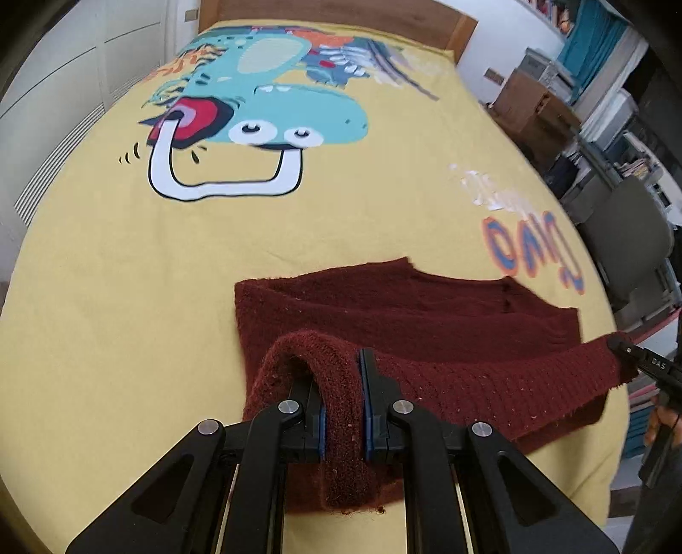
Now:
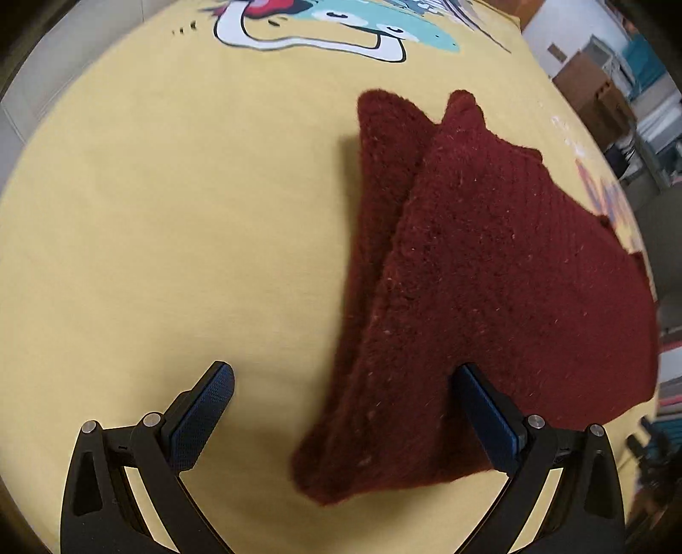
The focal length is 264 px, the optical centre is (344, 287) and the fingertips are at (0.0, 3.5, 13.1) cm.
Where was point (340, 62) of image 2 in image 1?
[240, 217]
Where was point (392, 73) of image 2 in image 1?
[282, 215]
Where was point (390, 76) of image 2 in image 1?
[279, 220]
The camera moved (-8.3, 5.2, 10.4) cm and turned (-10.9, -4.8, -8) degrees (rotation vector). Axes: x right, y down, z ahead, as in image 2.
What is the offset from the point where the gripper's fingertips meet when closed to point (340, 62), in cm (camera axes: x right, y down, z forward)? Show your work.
In image 1: (240, 217)
Lens distortion: too large to triangulate
Depth ≈ 18.0 cm
Right of the camera ≈ -0.4 cm
Down from the camera ≈ -21.0 cm
Offset = (right, down, depth) − fingertips = (-0.4, -21.0, 18.0) − (0.0, 3.5, 13.1) = (-0.4, -24.5, 4.9) cm
Would the fingertips close on that exact spot? no
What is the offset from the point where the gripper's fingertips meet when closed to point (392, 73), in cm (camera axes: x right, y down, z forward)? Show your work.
In image 1: (282, 215)
Lens distortion: too large to triangulate
Depth ≈ 18.8 cm
Right of the camera ≈ 4.6 cm
Down from the camera ≈ -20.5 cm
Offset = (right, down, depth) − fingertips = (4.6, -20.5, 18.8) − (0.0, 3.5, 13.1) = (4.6, -24.0, 5.7) cm
Would the fingertips close on that exact spot? no
